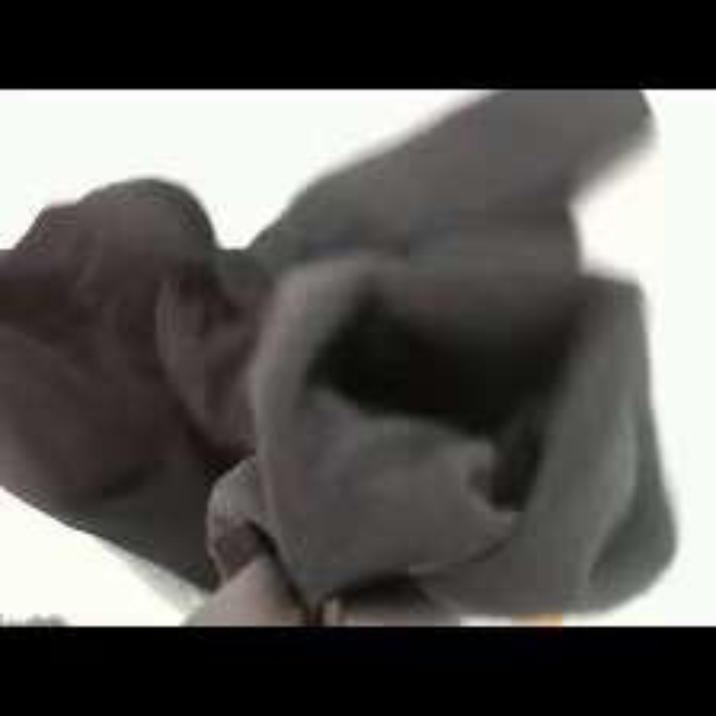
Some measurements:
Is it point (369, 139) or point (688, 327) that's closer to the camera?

point (688, 327)

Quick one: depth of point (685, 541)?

roughly 283 millimeters

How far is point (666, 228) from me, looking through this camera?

roughly 284 millimeters

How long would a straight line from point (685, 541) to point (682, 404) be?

roughly 53 millimeters

